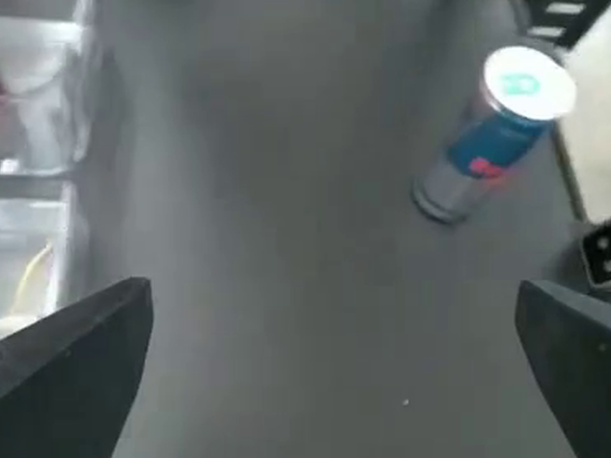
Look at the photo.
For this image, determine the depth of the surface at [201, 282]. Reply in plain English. The camera sees the surface at [201, 282] at a depth of 0.364 meters.
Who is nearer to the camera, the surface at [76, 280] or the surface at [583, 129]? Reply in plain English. Weighing the surface at [76, 280] against the surface at [583, 129] for camera distance, the nearer is the surface at [76, 280].
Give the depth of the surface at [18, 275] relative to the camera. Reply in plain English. The estimated depth of the surface at [18, 275] from the camera is 0.348 meters.
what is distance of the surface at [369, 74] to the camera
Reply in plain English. The camera is separated from the surface at [369, 74] by 0.466 meters.
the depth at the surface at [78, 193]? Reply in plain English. Seen from the camera, the surface at [78, 193] lies at a depth of 0.378 meters.
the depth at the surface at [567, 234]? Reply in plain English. From the viewpoint of this photo, the surface at [567, 234] is 0.424 meters away.
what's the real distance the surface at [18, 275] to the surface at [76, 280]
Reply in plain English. The estimated distance from the surface at [76, 280] to the surface at [18, 275] is 0.038 meters.
